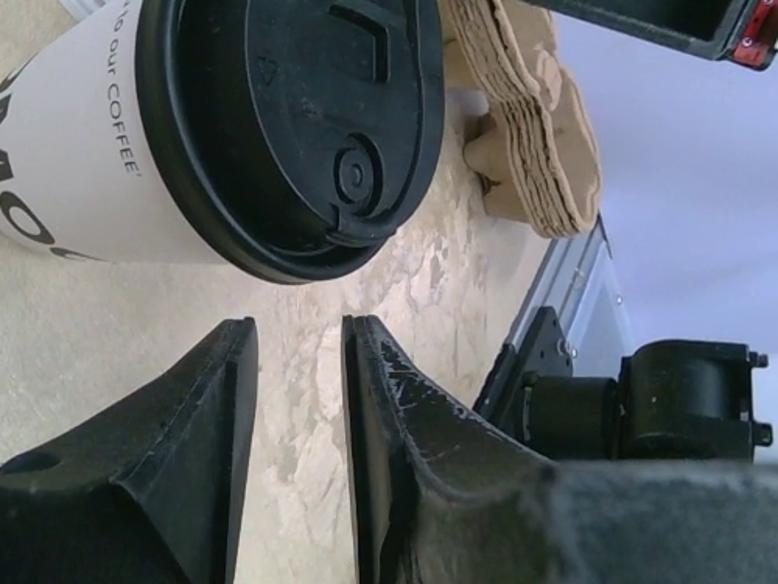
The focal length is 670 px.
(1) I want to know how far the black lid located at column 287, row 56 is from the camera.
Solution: 13.2 cm
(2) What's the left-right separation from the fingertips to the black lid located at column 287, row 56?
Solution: 0.2 cm left
